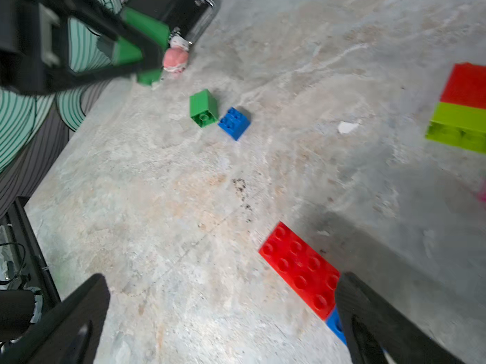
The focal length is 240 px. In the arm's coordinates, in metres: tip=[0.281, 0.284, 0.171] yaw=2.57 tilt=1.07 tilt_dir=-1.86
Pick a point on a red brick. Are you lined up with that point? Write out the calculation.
Red brick: pixel (298, 266)
Where the gripper would land if lowered straight down: (298, 297)
Offset right in the picture ≈ 0.014 m
Offset up in the picture ≈ 0.019 m
Picture right, in the arm's axes = (cos(yaw), sin(yaw)) = (cos(2.57), sin(2.57)) = (-0.841, 0.541)
Picture up, in the arm's axes = (-sin(yaw), cos(yaw)) = (-0.541, -0.841)
Move = offset right · picture right + offset up · picture up = 0.014 · (-0.841, 0.541) + 0.019 · (-0.541, -0.841) = (-0.022, -0.008) m
Goal = tip + move = (0.281, 0.284) + (-0.022, -0.008) = (0.259, 0.276) m
Distance to move = √((-0.022)² + (-0.008)²) = 0.023 m
Lined up (within 0.02 m)? 0.023 ≥ 0.02, so no
